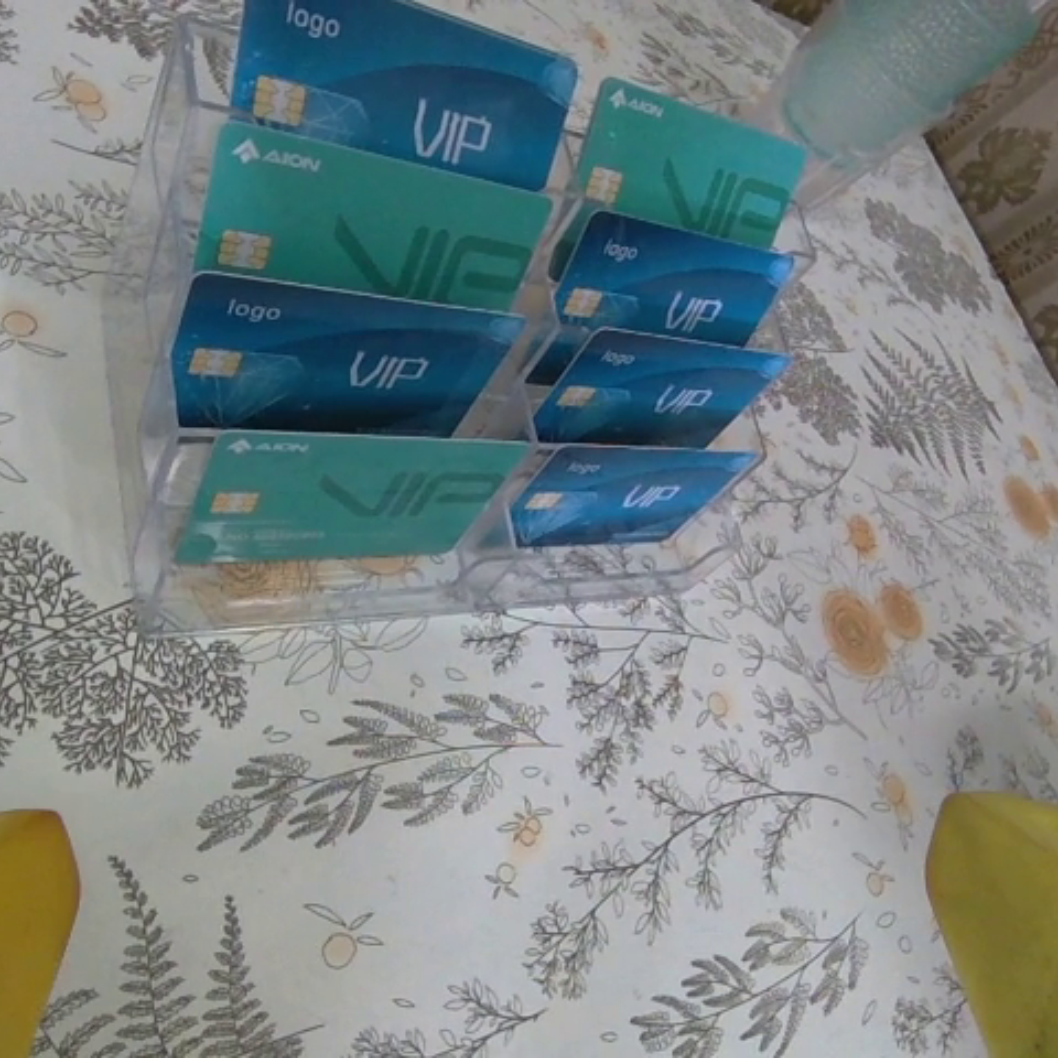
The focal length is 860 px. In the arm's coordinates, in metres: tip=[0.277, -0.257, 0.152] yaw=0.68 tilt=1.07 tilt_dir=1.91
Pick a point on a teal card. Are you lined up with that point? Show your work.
Teal card: pixel (283, 494)
Spot straight below the gripper: (189, 938)
Offset right in the image: about -0.001 m
Offset up in the image: about 0.099 m
Image right, in the arm's axes = (cos(yaw), sin(yaw)) = (cos(0.68), sin(0.68)) = (0.778, 0.629)
Image up, in the arm's axes = (-sin(yaw), cos(yaw)) = (-0.629, 0.778)
Move = offset right * image right + offset up * image up = -0.001 * (0.778, 0.629) + 0.099 * (-0.629, 0.778) = (-0.063, 0.076) m
New position = tip + move = (0.277, -0.257) + (-0.063, 0.076) = (0.214, -0.181) m
Length of the move = sqrt((-0.063)^2 + 0.076^2) = 0.099 m
Lined up (within 0.02 m)? 0.099 >= 0.02, so no
